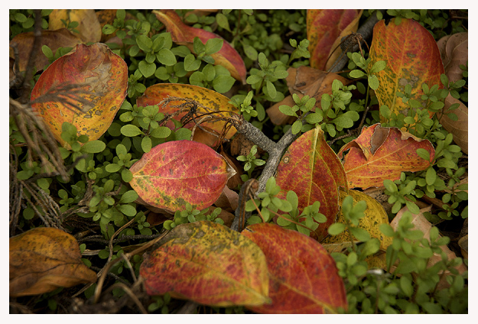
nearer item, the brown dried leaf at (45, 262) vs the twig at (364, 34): The brown dried leaf
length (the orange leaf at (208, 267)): 6.4 cm
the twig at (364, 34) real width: 0.8 cm
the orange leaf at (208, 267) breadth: 4.3 cm
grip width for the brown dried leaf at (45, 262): 3.5 cm
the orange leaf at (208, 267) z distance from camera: 24.2 cm
